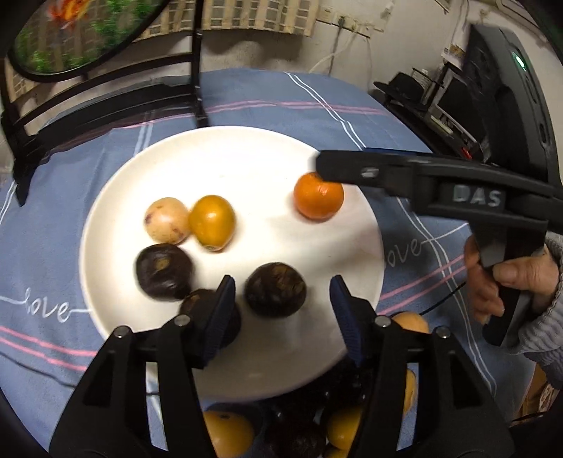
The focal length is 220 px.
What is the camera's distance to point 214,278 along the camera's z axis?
15.7 cm

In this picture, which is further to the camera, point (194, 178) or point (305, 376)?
point (194, 178)

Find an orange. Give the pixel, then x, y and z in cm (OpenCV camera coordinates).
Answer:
(318, 197), at (3.1, -2.2, 17.7)

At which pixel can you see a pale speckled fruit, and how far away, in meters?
(166, 220), 0.147 meters

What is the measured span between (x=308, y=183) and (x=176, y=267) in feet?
0.409

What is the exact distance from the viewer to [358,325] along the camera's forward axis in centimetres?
7.6

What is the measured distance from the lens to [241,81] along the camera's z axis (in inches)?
14.46

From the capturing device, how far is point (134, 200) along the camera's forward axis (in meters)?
0.172

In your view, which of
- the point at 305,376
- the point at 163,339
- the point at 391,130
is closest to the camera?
the point at 163,339

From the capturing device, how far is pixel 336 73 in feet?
2.977

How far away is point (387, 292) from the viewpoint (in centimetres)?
17.9

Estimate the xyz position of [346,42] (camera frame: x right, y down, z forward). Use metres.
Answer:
(0.332, -0.912, 0.766)

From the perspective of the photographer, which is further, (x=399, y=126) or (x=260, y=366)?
(x=399, y=126)

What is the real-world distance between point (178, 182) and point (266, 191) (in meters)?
0.091

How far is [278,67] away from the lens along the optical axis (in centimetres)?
83.1

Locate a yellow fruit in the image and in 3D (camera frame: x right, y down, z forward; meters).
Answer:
(211, 222), at (-0.050, -0.001, 0.149)

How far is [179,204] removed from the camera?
15.9 cm

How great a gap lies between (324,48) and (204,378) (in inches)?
46.94

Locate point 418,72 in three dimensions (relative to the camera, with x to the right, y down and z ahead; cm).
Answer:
(82.5, -90.5, 85.7)

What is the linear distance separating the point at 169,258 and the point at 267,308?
75mm

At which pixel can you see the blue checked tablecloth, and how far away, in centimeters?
(267, 91), 34.9 centimeters

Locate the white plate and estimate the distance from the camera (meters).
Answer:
(228, 159), 0.227 meters
